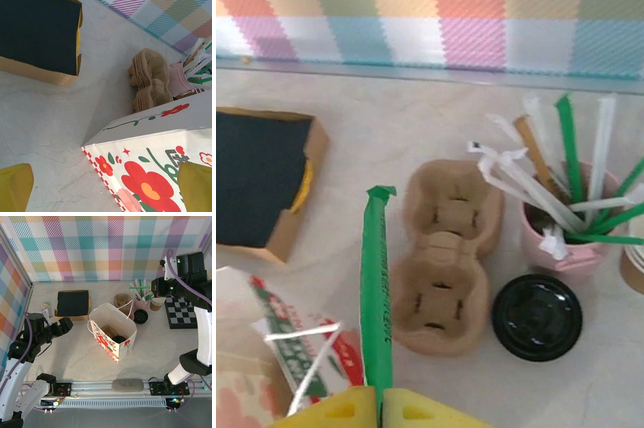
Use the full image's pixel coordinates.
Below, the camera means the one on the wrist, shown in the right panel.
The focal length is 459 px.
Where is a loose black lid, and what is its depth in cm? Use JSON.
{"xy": [537, 316], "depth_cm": 48.7}
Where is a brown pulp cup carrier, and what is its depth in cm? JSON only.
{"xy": [445, 255], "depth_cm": 48.3}
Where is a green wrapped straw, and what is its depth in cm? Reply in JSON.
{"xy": [377, 286], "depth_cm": 11.2}
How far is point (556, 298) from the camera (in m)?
0.482
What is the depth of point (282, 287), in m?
0.615
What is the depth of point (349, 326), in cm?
56.9
